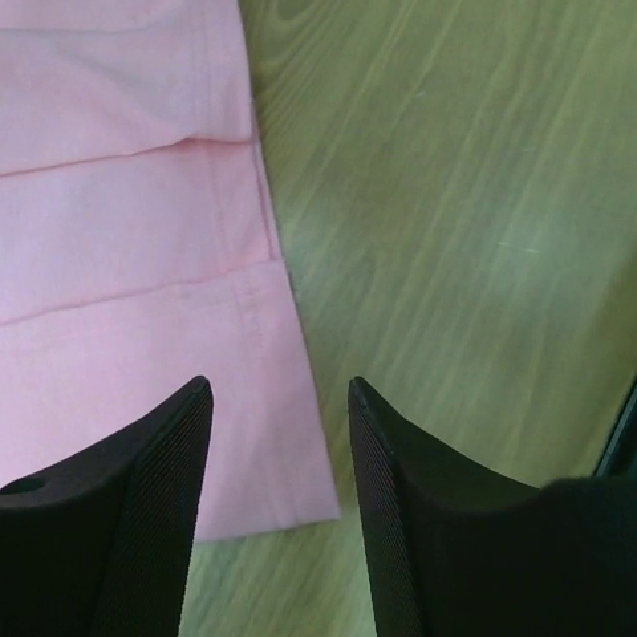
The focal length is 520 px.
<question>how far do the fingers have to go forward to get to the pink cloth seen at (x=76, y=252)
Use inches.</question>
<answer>The fingertips would draw level with the pink cloth seen at (x=76, y=252) after a forward move of 3.1 inches.</answer>
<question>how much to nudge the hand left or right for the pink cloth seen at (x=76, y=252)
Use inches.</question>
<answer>To line the gripper up with the pink cloth seen at (x=76, y=252), it needs to move 3.3 inches to the left.</answer>
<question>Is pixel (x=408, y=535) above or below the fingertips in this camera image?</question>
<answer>In the camera image, pixel (x=408, y=535) is below the fingertips.</answer>
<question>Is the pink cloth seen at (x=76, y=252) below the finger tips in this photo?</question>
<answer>No.</answer>
